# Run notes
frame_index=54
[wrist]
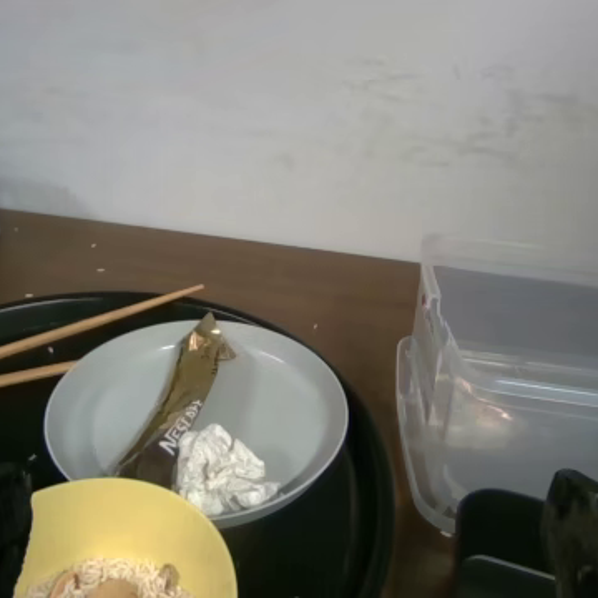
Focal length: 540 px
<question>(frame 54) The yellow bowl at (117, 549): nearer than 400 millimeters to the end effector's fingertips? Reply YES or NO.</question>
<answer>YES</answer>
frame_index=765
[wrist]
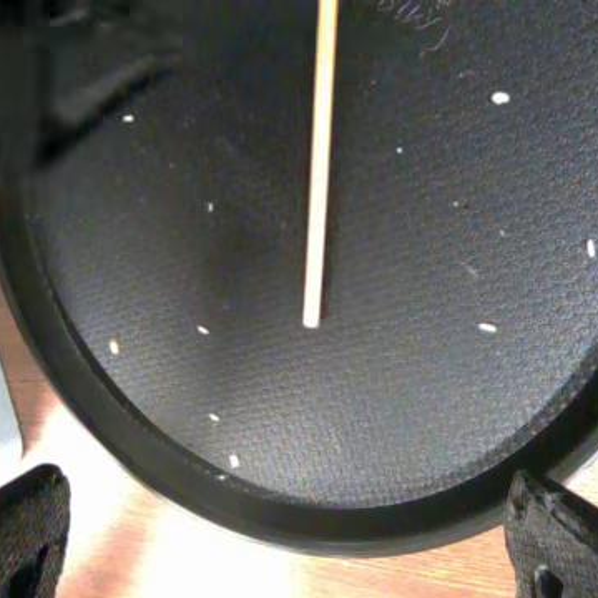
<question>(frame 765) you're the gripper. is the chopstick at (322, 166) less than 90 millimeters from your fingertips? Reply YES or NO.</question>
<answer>NO</answer>
